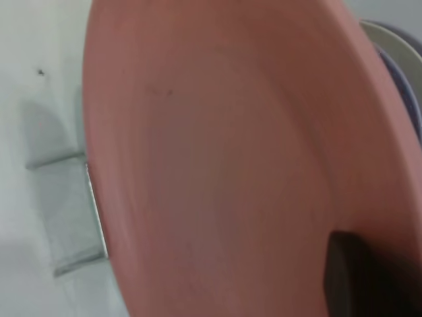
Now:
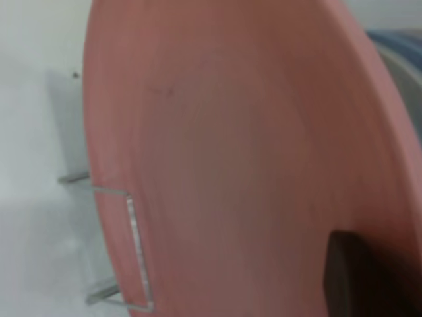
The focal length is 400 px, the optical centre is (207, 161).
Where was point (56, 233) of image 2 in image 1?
[25, 213]
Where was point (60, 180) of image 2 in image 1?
[27, 166]
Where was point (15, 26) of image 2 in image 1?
out of view
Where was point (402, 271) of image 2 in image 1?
on the gripper
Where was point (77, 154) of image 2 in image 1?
[42, 142]
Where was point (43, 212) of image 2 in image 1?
[12, 194]
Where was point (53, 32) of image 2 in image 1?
[18, 35]
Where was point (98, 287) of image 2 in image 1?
[66, 261]
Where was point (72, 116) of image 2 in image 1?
[37, 109]
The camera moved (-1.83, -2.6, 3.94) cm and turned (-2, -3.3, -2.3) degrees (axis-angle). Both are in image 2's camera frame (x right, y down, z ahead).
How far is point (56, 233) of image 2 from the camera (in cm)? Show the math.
In image 1: (25, 213)
Lens distortion: small
Without the rotation = (25, 213) rotated by (2, 3.3, 2.3) degrees = (51, 191)
Disparity in y = 191 − 233 = -42 px
Pixels from centre = 191 − 161 = 30 px
Depth = (focal length × move down − pixels from centre × move ahead) / disparity = (400 × (-2.6) − 30 × 3.94) / (-42) = (-1040 − 118.2) / (-42) = -1158.2 / (-42) = 27.6 cm
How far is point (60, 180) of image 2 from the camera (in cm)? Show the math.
In image 1: (27, 166)
Lens distortion: small
Without the rotation = (27, 166) rotated by (2, 3.3, 2.3) degrees = (54, 145)
Disparity in y = 145 − 180 = -35 px
Pixels from centre = 145 − 161 = -16 px
Depth = (focal length × move down − pixels from centre × move ahead) / disparity = (400 × (-2.6) − (-16) × 3.94) / (-35) = (-1040 − (-63.04)) / (-35) = -976.96 / (-35) = 27.9 cm
